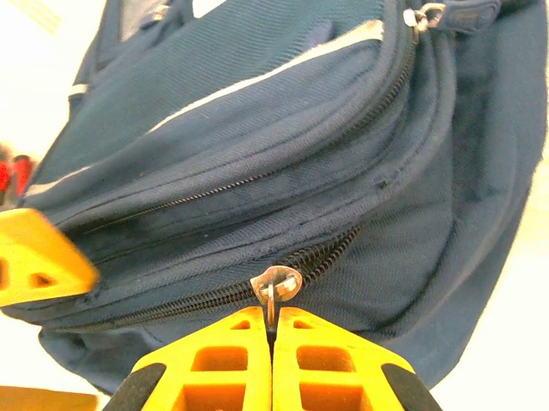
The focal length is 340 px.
| farther one between pixel [238, 387] and pixel [286, 192] | Pixel [286, 192] |
| depth of pixel [39, 281] | 0.107 m |
| pixel [138, 199] / pixel [455, 389] distance | 0.201 m |
